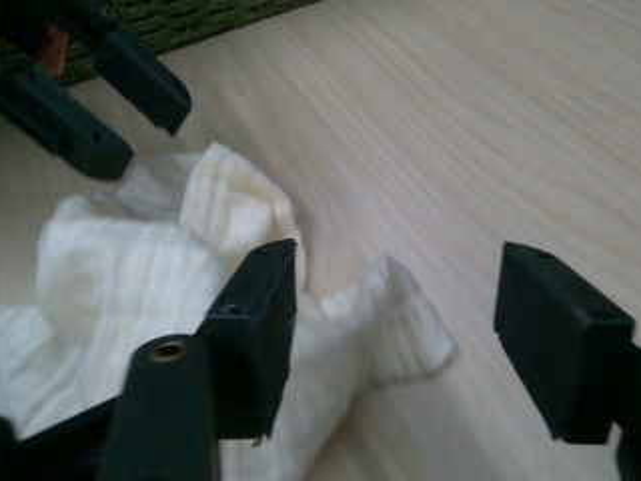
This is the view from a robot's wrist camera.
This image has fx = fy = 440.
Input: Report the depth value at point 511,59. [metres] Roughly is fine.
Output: 0.27
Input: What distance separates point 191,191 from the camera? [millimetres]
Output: 186
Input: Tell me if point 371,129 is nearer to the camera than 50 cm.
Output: yes
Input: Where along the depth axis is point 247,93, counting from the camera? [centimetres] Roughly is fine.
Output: 28
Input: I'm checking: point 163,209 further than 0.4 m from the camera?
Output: no
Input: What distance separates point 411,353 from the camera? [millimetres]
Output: 173
